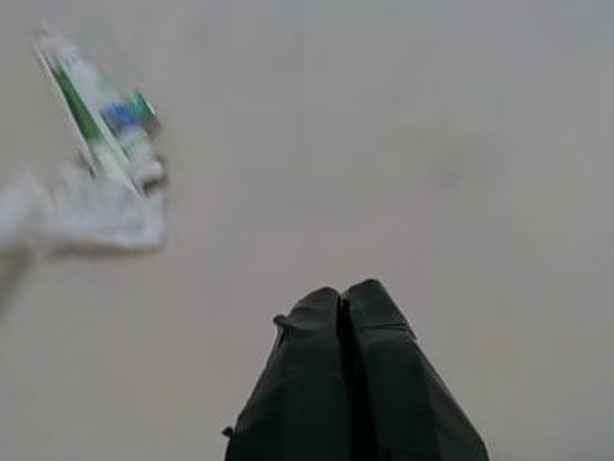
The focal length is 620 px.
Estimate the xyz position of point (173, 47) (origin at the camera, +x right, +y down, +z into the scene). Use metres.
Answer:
(-0.065, -0.089, 0.298)

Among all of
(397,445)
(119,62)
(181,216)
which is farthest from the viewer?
(119,62)

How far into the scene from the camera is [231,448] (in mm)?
72

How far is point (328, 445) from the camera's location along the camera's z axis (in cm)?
6.6

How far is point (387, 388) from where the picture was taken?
2.82 inches

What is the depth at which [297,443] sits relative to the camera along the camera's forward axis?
0.066 metres

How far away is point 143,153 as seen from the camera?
0.262m

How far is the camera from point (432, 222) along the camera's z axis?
205mm

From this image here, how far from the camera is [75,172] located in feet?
0.881

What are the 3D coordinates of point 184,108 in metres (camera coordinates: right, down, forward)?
(-0.055, -0.054, 0.272)

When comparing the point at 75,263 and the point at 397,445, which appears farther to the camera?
the point at 75,263

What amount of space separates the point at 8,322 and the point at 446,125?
18.5cm

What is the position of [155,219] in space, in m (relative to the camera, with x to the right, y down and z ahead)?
(-0.061, -0.005, 0.242)

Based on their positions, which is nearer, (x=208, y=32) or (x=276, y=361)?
(x=276, y=361)

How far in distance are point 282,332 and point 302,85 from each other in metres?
0.189

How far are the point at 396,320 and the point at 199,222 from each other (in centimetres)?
15.9

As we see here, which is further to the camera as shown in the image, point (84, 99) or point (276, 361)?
point (84, 99)

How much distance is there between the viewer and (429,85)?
0.237 m

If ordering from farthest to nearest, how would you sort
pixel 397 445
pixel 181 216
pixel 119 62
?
pixel 119 62, pixel 181 216, pixel 397 445

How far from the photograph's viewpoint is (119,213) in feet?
0.817

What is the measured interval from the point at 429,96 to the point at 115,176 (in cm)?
13.3

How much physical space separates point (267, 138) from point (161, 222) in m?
0.054
